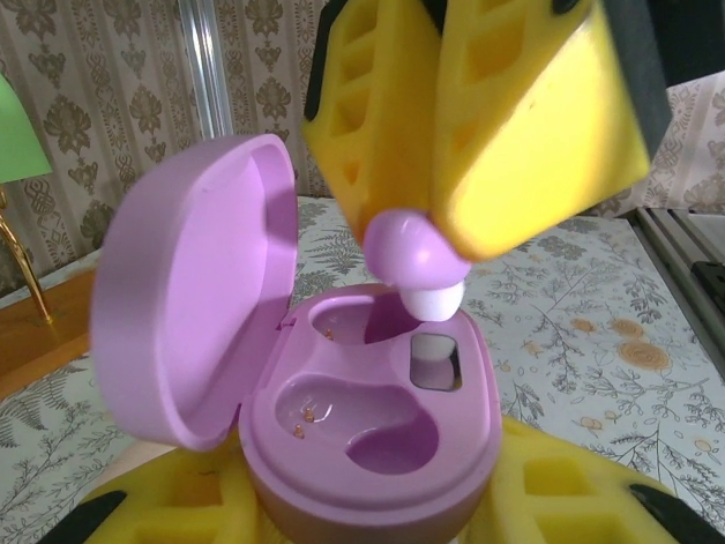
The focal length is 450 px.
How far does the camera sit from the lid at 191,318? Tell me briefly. Maybe 6.9 centimetres.
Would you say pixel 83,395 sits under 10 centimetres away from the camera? no
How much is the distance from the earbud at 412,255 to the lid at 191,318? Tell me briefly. Roughly 3.5 centimetres in a straight line.
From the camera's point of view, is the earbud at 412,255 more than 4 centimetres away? yes
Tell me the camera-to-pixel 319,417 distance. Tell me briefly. It's about 7.0 centimetres away.
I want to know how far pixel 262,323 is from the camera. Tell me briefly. 9.0 centimetres, roughly.
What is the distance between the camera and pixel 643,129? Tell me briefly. That's 7.5 centimetres.
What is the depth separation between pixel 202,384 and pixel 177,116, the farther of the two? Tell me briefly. Roughly 69.2 centimetres farther from the camera.
